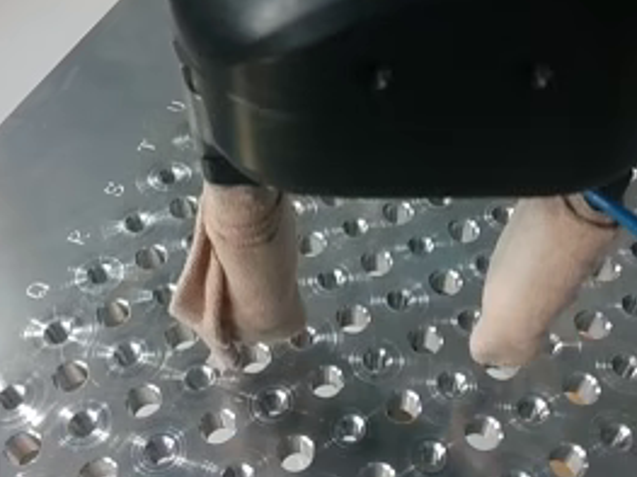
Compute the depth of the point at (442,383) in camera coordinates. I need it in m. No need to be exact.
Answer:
0.18 m
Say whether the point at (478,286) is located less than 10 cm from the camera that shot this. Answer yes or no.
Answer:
no
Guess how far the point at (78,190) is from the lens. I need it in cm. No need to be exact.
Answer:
23 cm
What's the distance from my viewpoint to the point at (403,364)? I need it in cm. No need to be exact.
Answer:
18 cm
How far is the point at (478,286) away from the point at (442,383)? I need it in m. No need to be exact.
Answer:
0.03 m
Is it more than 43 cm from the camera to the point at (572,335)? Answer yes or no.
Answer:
no
